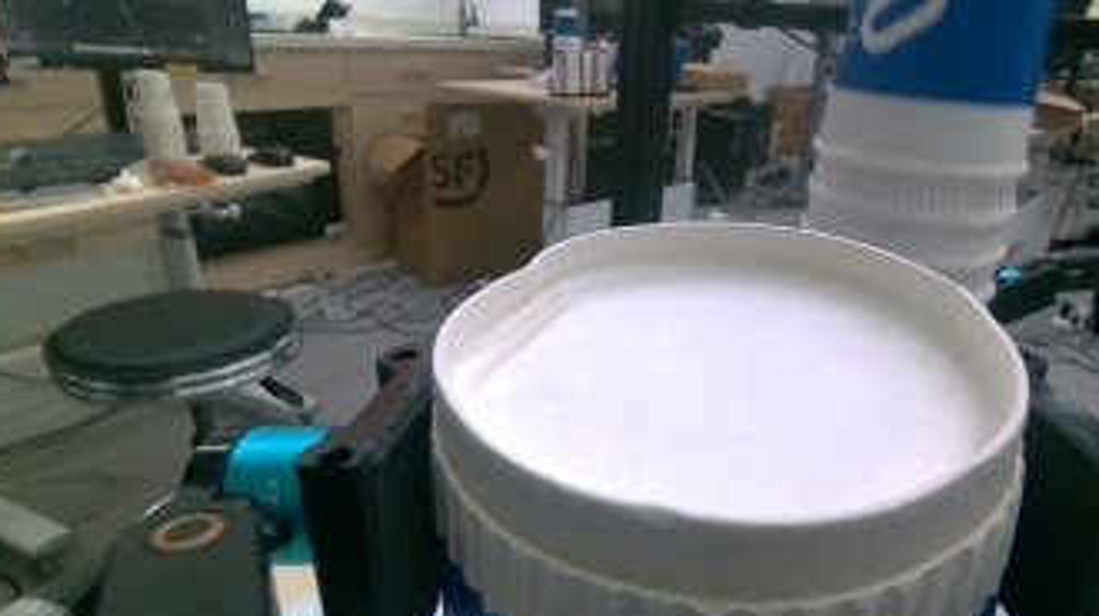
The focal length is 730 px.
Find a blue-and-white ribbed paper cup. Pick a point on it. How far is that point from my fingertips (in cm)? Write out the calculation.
Where the fingertips would meet: at (697, 420), depth: about 11.4 cm
Blue-and-white ribbed paper cup: at (927, 114), depth: about 23.8 cm
Forward = object depth - fingertip depth = 23.8 - 11.4 = 12.4 cm
Right of the fingertips: about 8.7 cm
Down from the fingertips: about -9.3 cm
Distance = sqrt(forward^2 + right^2 + down^2) = sqrt(12.4^2 + 8.7^2 + (-9.3)^2) = 17.8 cm
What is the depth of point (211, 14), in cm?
159.9
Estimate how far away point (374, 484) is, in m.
0.07
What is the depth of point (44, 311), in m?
1.49
